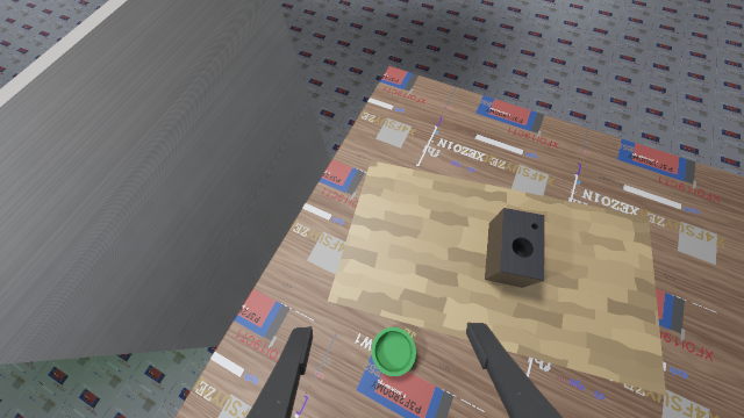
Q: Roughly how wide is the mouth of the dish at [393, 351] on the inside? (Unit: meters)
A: 0.04 m
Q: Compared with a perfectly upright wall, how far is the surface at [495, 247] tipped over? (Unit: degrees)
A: 1°
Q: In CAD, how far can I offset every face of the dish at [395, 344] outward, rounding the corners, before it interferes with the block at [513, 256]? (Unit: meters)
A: 0.12 m
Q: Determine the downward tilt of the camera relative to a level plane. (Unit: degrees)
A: 67°
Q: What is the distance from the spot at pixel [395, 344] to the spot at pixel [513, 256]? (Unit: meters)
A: 0.17 m
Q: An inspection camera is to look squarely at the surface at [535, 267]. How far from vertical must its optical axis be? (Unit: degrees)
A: 0°
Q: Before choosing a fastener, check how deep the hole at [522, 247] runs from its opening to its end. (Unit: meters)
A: 0.03 m
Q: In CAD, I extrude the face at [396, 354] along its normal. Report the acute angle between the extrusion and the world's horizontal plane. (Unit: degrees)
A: 90°
